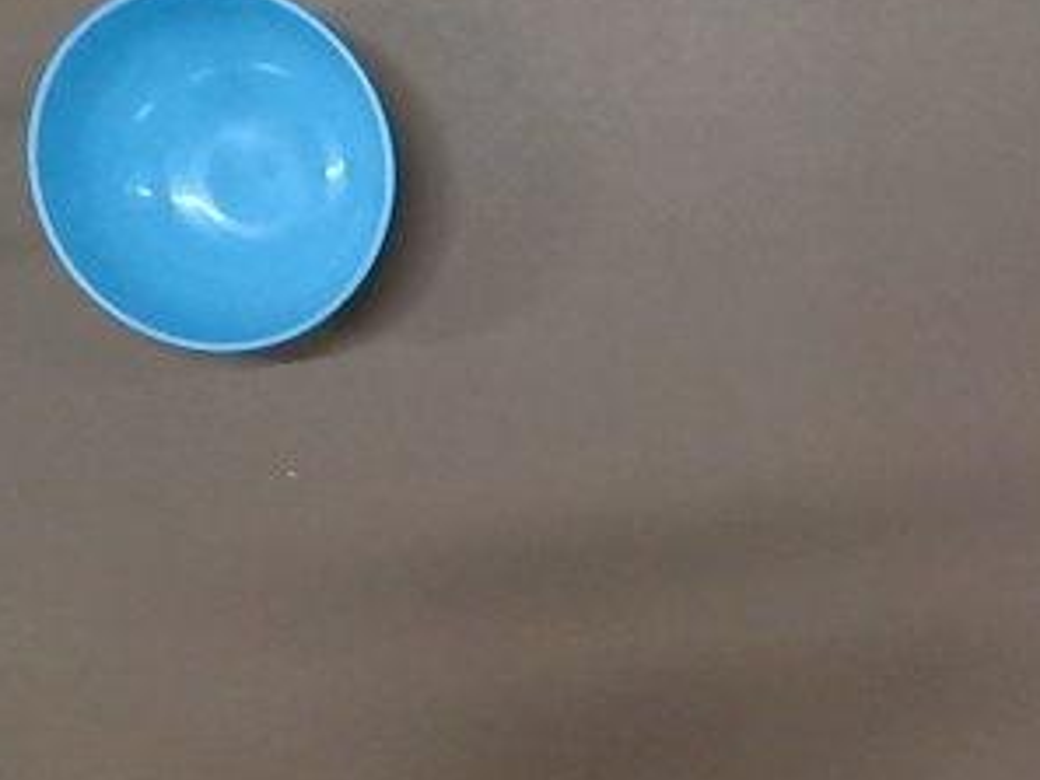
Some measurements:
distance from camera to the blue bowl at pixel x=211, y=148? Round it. Roughly 0.54m.
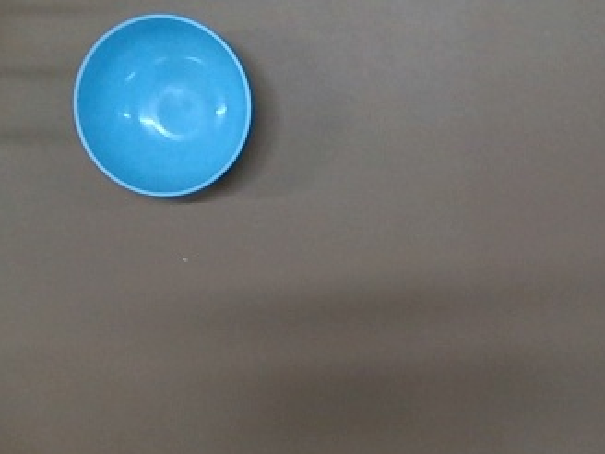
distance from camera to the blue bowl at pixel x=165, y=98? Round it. Roughly 0.57m.
